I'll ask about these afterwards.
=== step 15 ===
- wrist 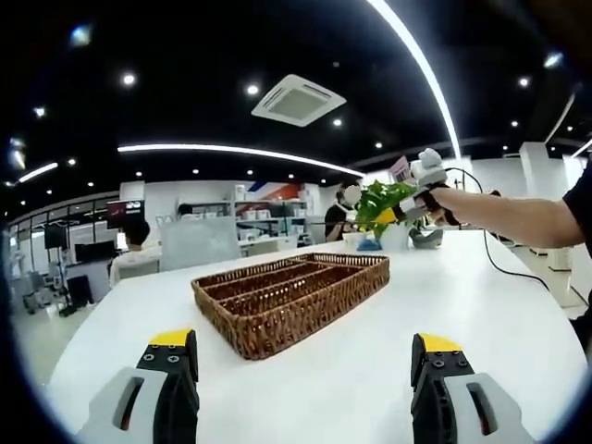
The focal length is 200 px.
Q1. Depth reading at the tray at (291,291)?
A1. 306 millimetres

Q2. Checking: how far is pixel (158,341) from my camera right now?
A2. 72 millimetres

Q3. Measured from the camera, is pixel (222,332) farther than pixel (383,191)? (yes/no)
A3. no

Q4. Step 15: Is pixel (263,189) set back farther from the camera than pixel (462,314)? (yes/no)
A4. yes

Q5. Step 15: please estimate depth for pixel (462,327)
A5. 154 millimetres

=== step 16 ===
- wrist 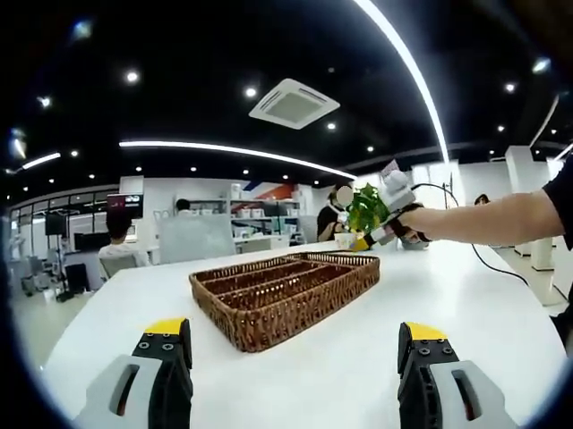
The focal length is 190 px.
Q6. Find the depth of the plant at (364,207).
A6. 770 millimetres

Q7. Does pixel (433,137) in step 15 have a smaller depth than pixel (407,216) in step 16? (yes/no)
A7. no

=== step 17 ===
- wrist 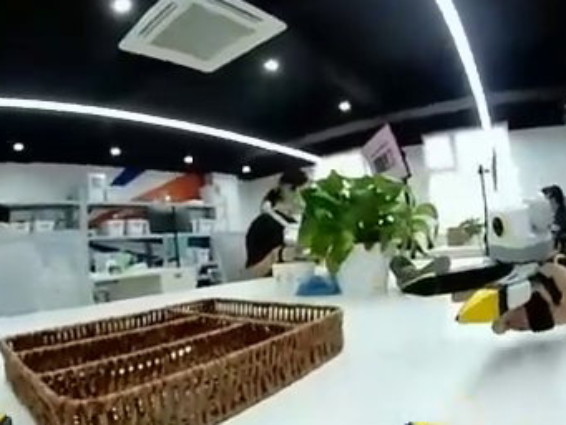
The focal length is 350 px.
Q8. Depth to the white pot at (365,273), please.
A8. 830 millimetres

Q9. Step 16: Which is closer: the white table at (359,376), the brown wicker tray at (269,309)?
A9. the white table

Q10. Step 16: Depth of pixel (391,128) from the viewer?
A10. 2708 millimetres

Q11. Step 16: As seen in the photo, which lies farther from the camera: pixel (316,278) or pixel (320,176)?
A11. pixel (320,176)

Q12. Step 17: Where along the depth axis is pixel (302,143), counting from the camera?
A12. 4832 millimetres

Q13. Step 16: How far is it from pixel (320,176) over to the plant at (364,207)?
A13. 4487 millimetres

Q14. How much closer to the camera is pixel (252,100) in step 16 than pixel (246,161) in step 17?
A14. 3266 millimetres

